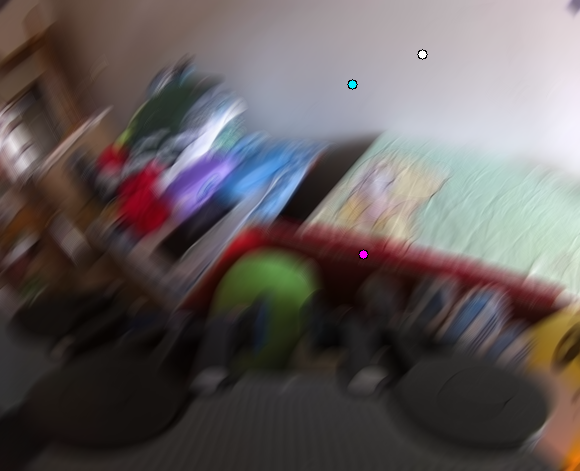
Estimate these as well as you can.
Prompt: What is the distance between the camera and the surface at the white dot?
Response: The range from the camera to the surface at the white dot is 35.2cm.

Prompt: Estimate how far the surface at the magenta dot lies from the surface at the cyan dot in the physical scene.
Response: In the real scene, the surface at the cyan dot and the surface at the magenta dot are separated by 45.8cm, point to point.

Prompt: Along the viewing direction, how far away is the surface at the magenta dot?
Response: The camera is separated from the surface at the magenta dot by 16.7cm.

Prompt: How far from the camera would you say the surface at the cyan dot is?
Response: The z-distance from the camera to the surface at the cyan dot is 48.3cm.

